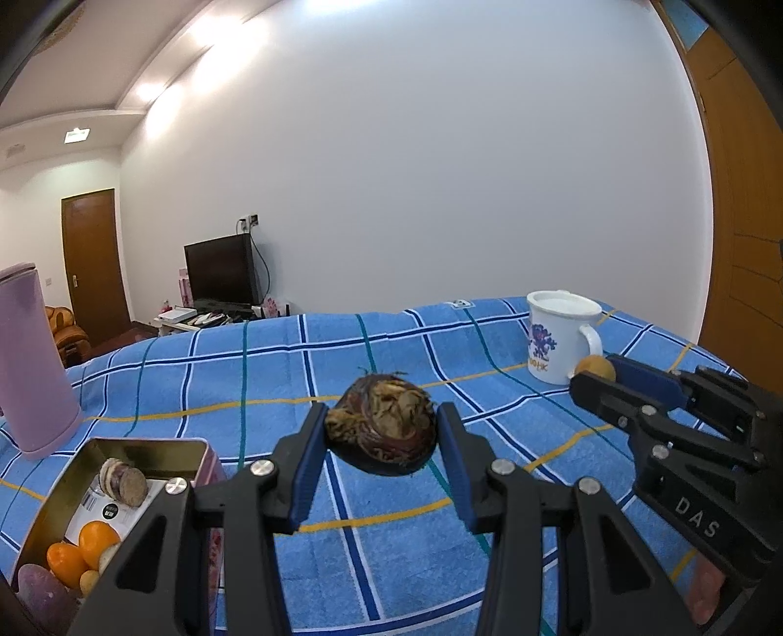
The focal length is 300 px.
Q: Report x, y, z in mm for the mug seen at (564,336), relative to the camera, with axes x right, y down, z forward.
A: (203, 2, 294)
